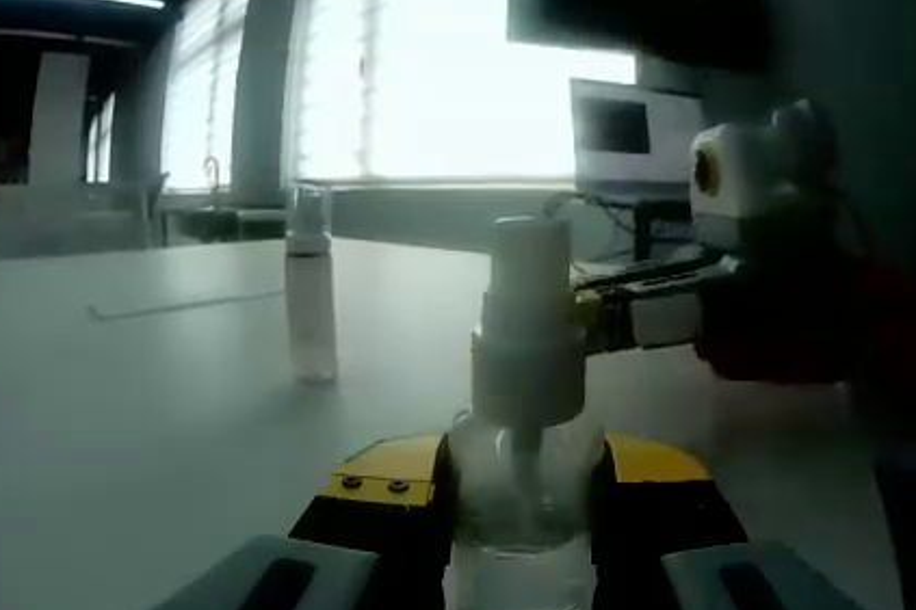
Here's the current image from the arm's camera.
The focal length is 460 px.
<question>Next: overall length of the white cap at (527, 338). Answer in cm. Round it.</question>
<answer>4</answer>
<question>Estimate the real-world distance between the bottle at (527, 451) and the white cap at (527, 338). Answer in cm. Round it.</question>
<answer>2</answer>
<question>Please check if the white cap at (527, 338)'s width goes beyond 3 centimeters. Answer yes or no.</question>
<answer>No</answer>
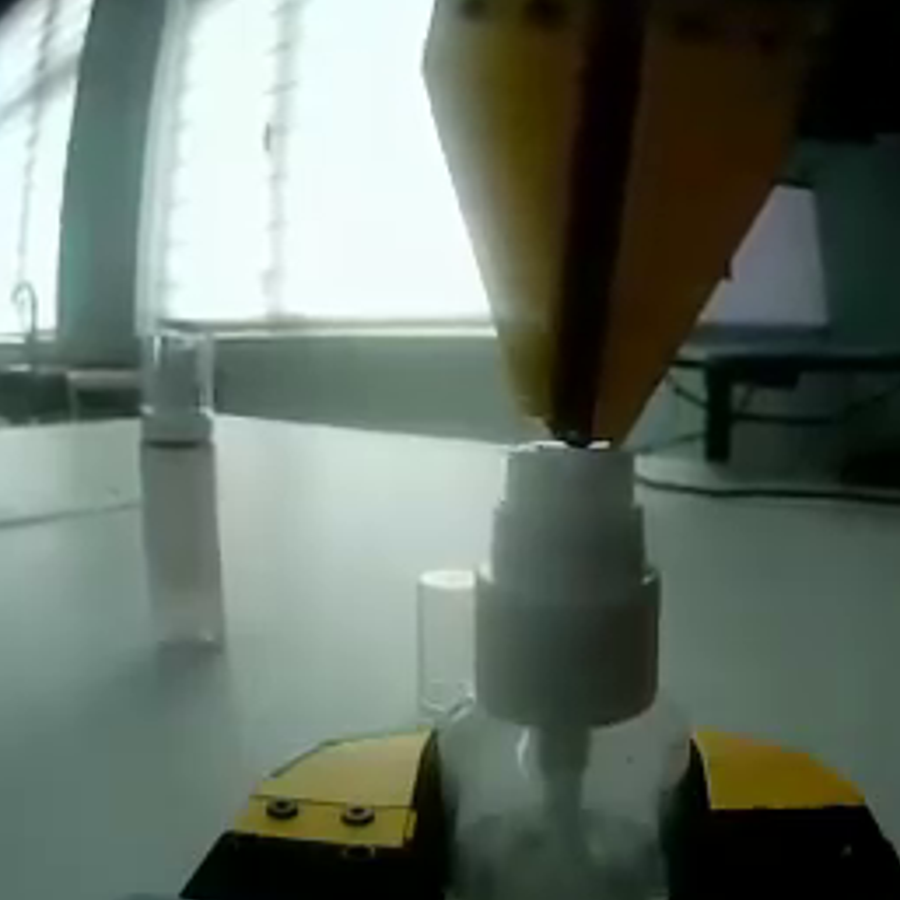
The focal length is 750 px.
<question>Estimate the real-world distance between the bottle at (565, 758) and the white cap at (565, 586). Answer in cm. Round it.</question>
<answer>2</answer>
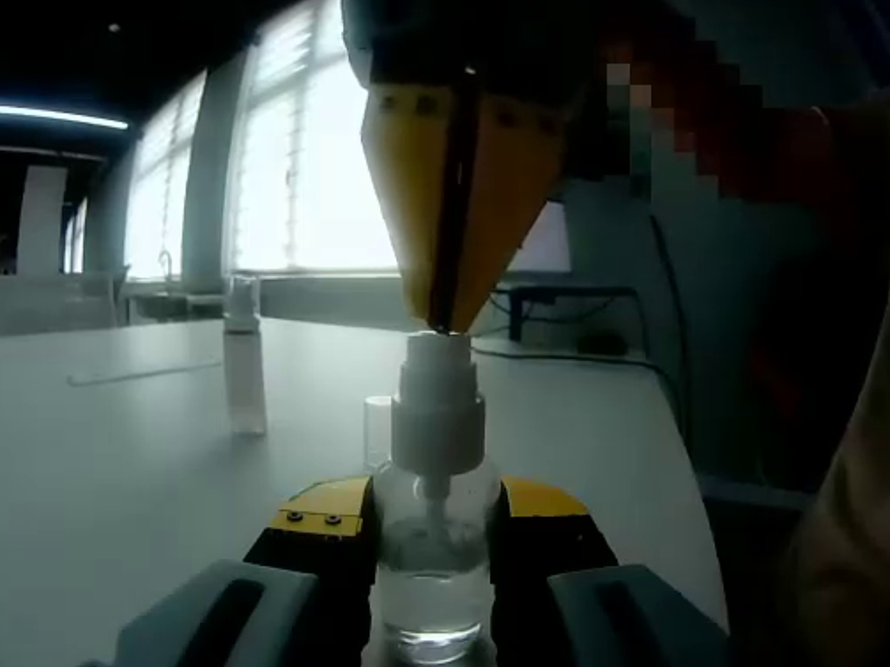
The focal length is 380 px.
<question>Estimate the real-world distance between the bottle at (437, 487) and the white cap at (437, 404). Answer in cm. Round it.</question>
<answer>2</answer>
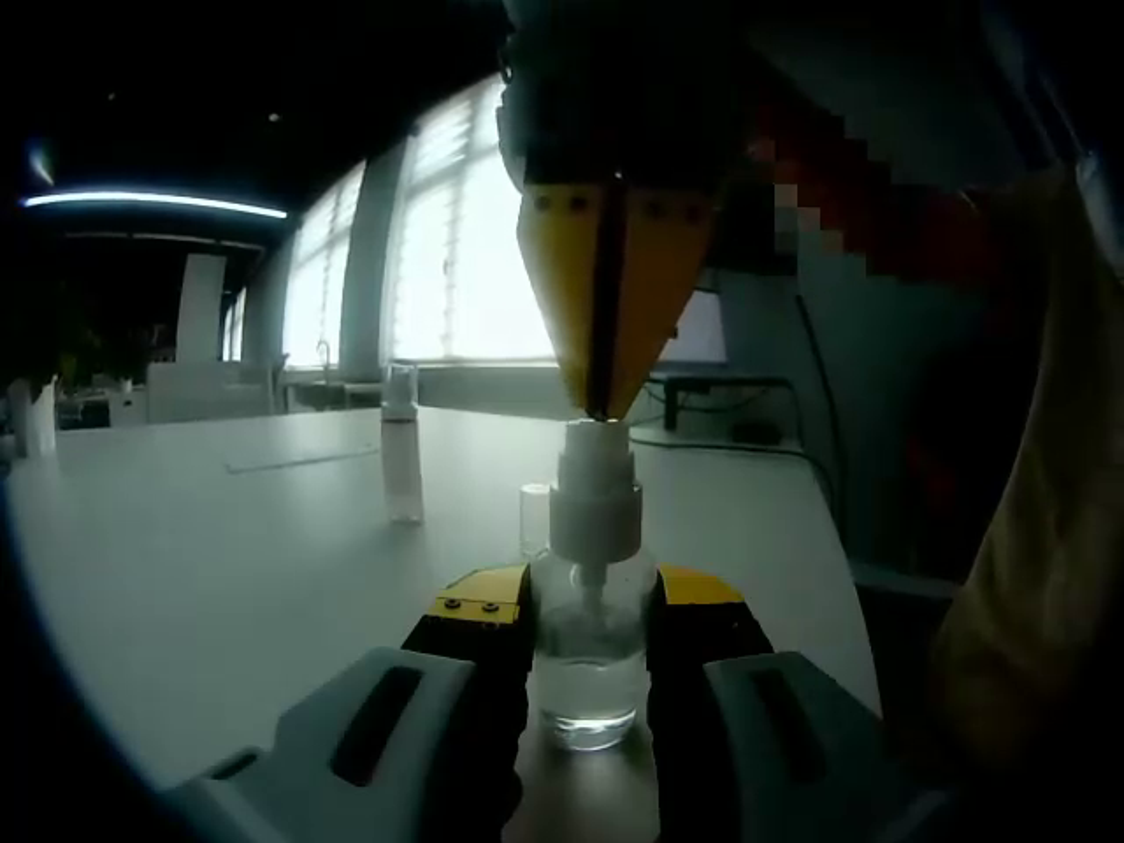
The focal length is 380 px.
<question>Estimate the real-world distance between the bottle at (594, 578) and the white cap at (594, 496). Answer in cm. Round it.</question>
<answer>2</answer>
